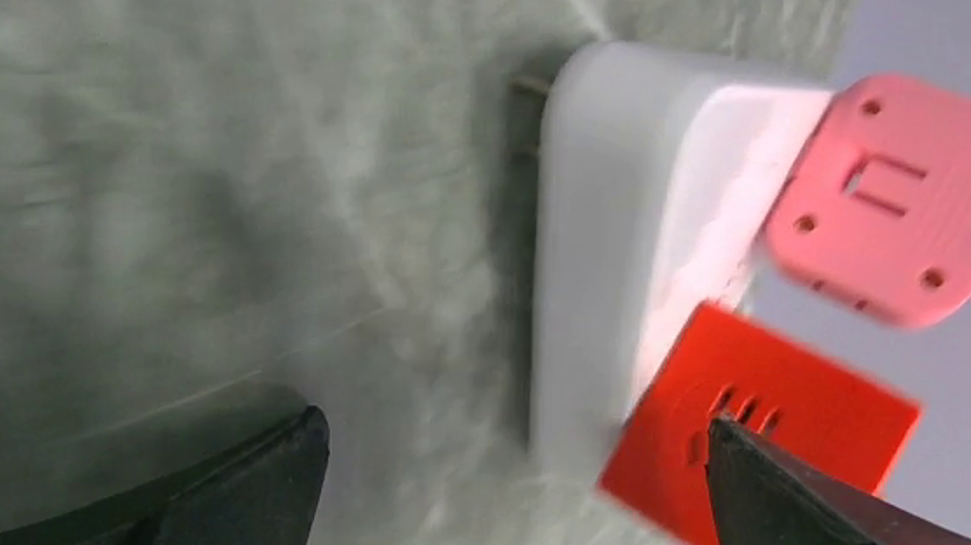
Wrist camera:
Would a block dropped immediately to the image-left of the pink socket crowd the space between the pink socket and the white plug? yes
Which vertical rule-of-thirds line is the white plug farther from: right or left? left
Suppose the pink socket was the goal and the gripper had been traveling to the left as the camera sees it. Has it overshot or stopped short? overshot
